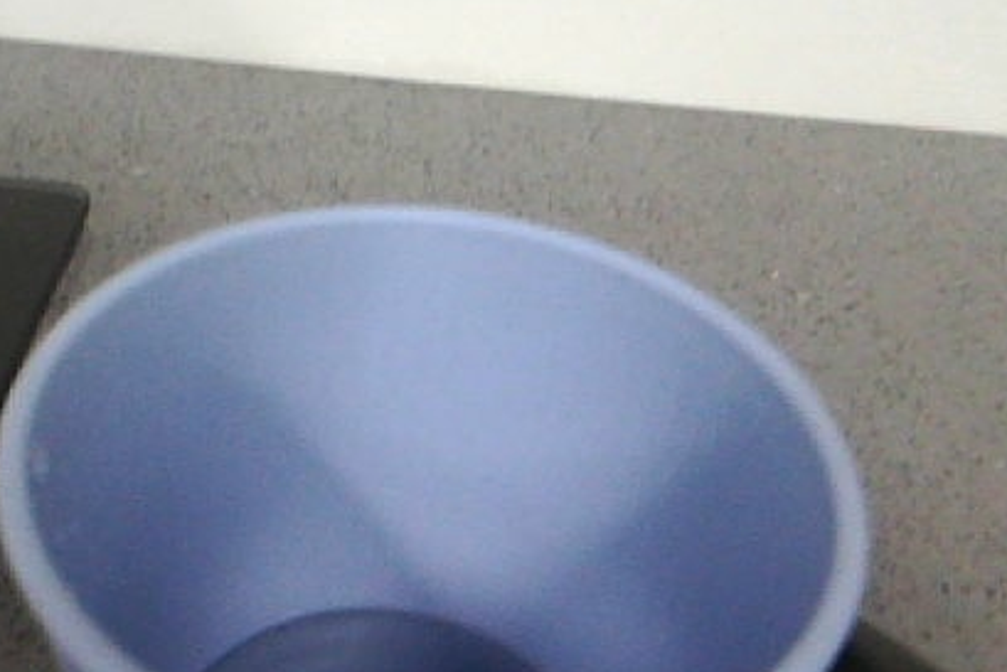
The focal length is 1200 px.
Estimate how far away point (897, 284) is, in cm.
36.2
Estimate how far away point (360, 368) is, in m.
0.156
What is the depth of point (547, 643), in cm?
16.1
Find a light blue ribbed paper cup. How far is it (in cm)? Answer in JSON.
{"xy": [429, 537], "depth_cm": 16.7}
